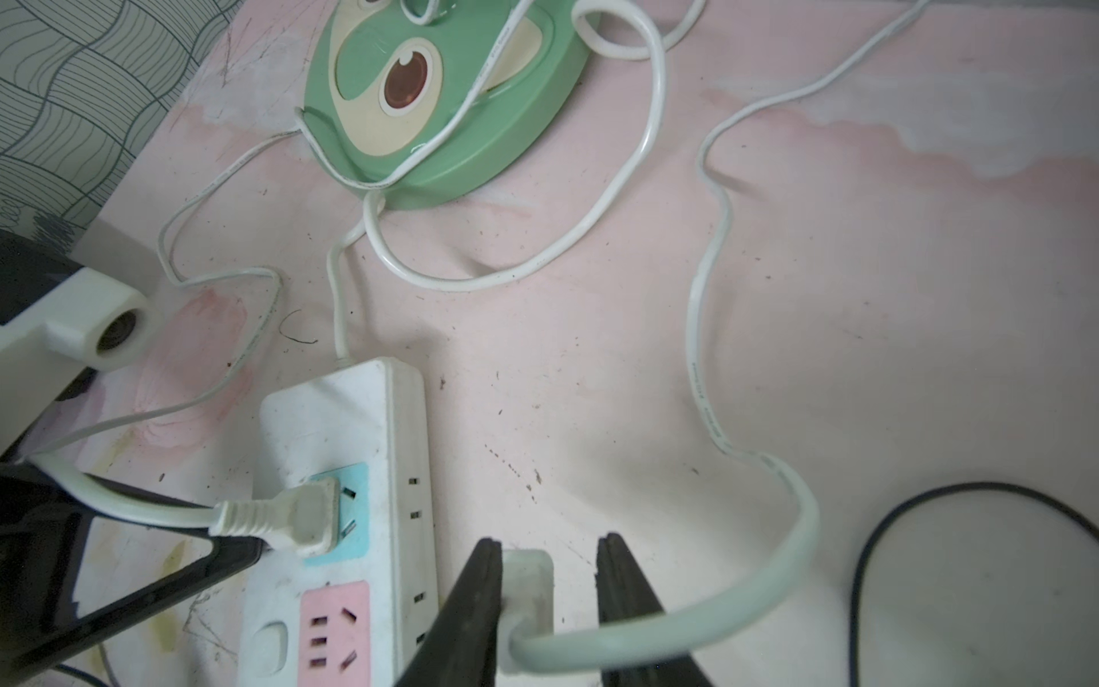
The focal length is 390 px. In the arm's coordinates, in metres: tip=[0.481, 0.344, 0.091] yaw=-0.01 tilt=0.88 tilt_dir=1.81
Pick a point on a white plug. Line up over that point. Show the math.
White plug: pixel (295, 521)
Where the gripper would land: (546, 558)
Gap right in the picture ≈ -0.109 m
Gap up in the picture ≈ 0.005 m
Picture right, in the arm's axes = (cos(yaw), sin(yaw)) = (cos(-0.01), sin(-0.01)) = (1.000, -0.010)
Picture up, in the arm's axes = (-sin(yaw), cos(yaw)) = (0.010, 1.000)
Move = gap right · picture right + gap up · picture up = -0.109 · (1.000, -0.010) + 0.005 · (0.010, 1.000) = (-0.109, 0.006) m
New position = tip + move = (0.481, 0.344) + (-0.109, 0.006) = (0.372, 0.350) m
Length of the move = √((-0.109)² + 0.006²) = 0.109 m
Lined up before the move (within 0.02 m)? 0.109 ≥ 0.02, so no
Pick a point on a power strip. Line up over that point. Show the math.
Power strip: pixel (341, 611)
Where the gripper would land: (546, 558)
Gap right in the picture ≈ -0.095 m
Gap up in the picture ≈ -0.025 m
Picture right, in the arm's axes = (cos(yaw), sin(yaw)) = (cos(-0.01), sin(-0.01)) = (1.000, -0.010)
Picture up, in the arm's axes = (-sin(yaw), cos(yaw)) = (0.010, 1.000)
Move = gap right · picture right + gap up · picture up = -0.095 · (1.000, -0.010) + (-0.025) · (0.010, 1.000) = (-0.095, -0.024) m
New position = tip + move = (0.481, 0.344) + (-0.095, -0.024) = (0.386, 0.320) m
Length of the move = √((-0.095)² + (-0.024)²) = 0.098 m
Lined up before the move (within 0.02 m)? 0.098 ≥ 0.02, so no
